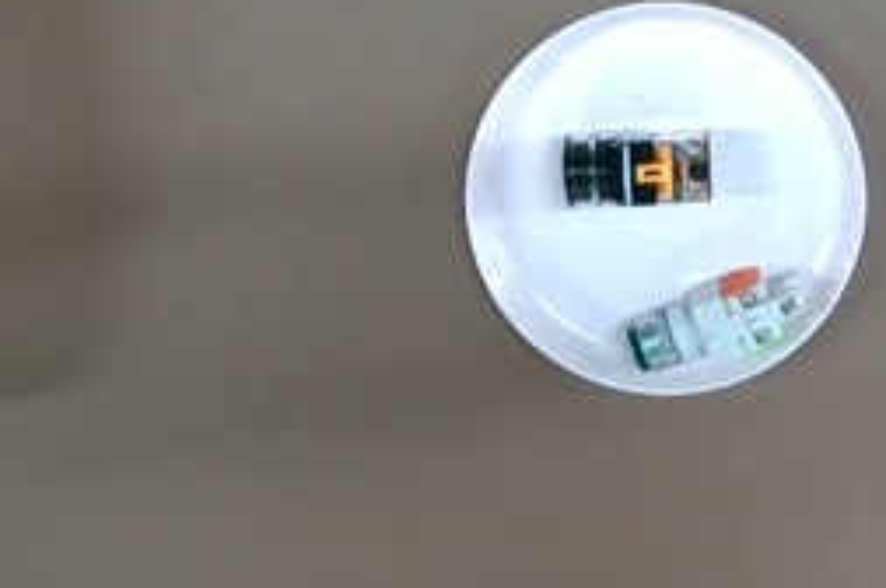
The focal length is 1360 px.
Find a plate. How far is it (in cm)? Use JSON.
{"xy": [667, 68], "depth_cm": 62.4}
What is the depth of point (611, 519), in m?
0.684
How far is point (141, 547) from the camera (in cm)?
70.5
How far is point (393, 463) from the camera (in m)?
0.685
